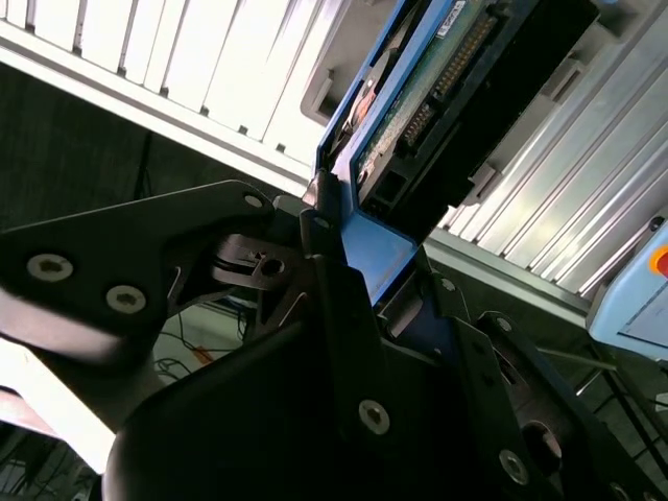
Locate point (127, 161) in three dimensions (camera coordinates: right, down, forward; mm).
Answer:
(-636, -270, 1274)

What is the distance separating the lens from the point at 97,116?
47.49 inches

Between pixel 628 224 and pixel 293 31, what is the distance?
0.408 meters

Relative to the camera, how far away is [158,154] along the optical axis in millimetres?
1261

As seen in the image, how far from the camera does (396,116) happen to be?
0.135 metres

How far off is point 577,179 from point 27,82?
1403mm

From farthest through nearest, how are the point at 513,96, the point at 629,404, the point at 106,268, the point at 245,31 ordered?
the point at 629,404 > the point at 245,31 > the point at 513,96 > the point at 106,268

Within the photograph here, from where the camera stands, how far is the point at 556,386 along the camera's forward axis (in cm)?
10.4

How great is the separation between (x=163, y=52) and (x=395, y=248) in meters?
0.342

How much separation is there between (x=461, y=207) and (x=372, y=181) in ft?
1.122

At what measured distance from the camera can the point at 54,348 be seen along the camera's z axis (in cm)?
6.5

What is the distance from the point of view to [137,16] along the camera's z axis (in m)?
0.352

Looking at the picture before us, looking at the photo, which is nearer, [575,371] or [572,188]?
[572,188]

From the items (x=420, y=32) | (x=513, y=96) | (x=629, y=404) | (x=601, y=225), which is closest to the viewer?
(x=513, y=96)

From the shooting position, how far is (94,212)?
81 millimetres

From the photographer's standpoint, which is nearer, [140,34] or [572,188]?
[140,34]

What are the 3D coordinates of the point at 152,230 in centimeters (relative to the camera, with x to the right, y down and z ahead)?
(-3.7, -0.4, 8.4)

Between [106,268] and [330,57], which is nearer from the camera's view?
[106,268]

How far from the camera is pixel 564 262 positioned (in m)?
0.479

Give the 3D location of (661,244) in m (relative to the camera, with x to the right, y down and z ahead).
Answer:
(0.336, -0.003, 0.418)

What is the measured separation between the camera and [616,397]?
60.37 inches

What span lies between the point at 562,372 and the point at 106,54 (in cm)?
180.0

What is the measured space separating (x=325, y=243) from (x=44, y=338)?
0.063 m
